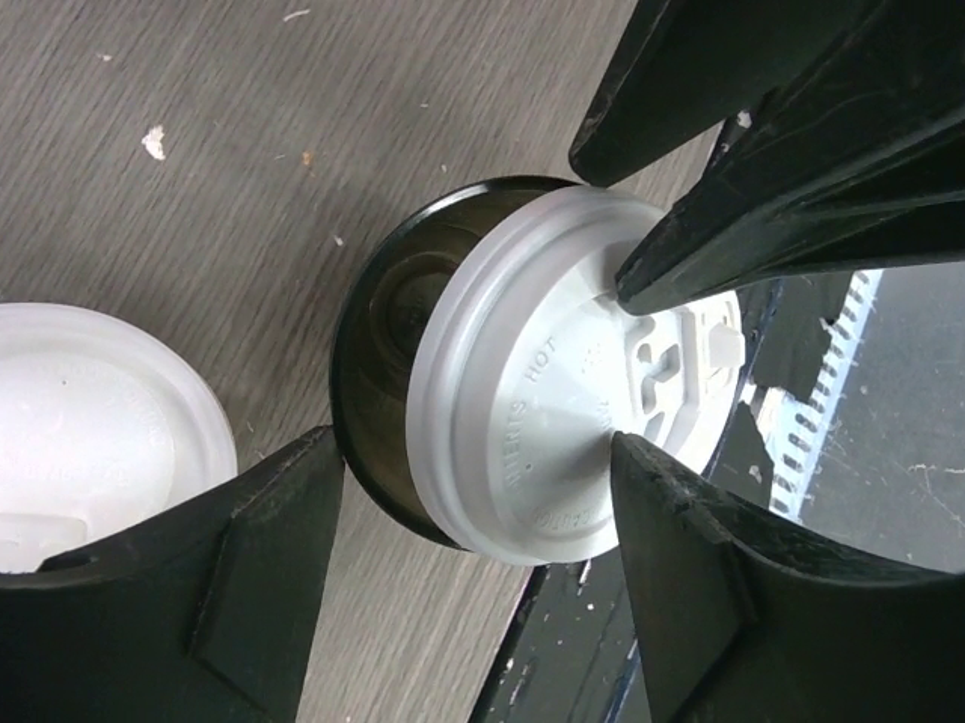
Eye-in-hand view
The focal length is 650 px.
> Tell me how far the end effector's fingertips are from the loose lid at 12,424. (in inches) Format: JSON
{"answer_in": 4.4}
